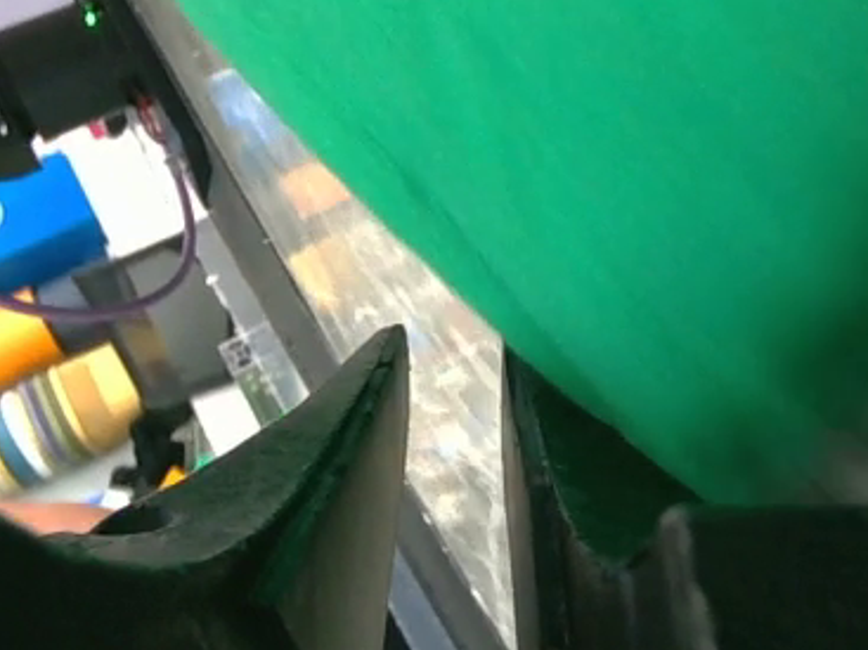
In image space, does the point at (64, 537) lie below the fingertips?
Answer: yes
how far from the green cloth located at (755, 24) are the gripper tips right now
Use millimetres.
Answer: 91
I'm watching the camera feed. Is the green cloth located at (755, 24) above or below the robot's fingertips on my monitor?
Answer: above
